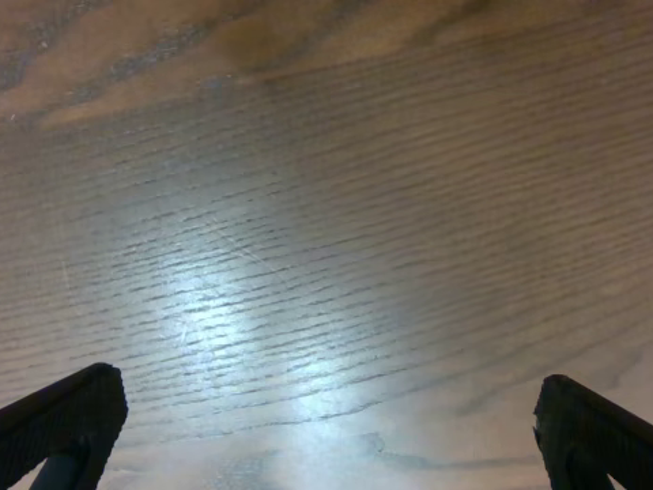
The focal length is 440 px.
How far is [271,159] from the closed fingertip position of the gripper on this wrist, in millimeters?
108

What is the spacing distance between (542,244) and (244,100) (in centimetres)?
14.0

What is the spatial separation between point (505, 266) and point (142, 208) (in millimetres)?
159

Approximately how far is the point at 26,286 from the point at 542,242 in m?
0.229

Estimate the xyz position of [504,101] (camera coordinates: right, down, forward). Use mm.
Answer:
(69, -56, 170)

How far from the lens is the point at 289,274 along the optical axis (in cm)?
19.6

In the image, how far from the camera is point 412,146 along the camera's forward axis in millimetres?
176

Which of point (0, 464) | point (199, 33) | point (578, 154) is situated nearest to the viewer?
point (0, 464)

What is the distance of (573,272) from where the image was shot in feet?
0.655

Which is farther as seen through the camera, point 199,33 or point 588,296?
point 588,296

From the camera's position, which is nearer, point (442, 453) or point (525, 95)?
point (525, 95)

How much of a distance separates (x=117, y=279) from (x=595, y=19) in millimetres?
217

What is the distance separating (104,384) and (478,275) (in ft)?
0.518

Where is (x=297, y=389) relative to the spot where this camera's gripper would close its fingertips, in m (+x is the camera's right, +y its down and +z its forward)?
(-0.014, 0.038, 0.125)

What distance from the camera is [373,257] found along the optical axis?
194 millimetres

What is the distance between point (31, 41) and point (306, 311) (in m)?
0.149

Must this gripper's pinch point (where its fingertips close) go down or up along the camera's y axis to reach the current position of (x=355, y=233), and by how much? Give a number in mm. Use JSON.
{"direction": "up", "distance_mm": 39}

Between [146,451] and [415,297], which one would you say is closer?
[415,297]

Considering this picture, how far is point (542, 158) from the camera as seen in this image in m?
0.179

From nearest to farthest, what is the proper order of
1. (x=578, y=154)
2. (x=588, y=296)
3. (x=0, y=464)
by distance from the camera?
(x=0, y=464) < (x=578, y=154) < (x=588, y=296)

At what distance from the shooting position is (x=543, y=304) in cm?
20.6

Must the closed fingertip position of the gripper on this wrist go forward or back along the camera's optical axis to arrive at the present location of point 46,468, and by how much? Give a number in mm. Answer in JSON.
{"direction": "back", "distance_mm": 21}

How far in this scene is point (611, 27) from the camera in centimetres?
16.1

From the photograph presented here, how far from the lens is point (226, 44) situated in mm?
160

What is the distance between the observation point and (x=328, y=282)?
0.198 m

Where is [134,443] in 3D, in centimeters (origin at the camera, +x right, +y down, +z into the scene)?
(-10.1, 10.4, 23.0)

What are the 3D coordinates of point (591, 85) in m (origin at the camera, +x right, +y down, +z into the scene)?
(0.102, -0.062, 0.169)
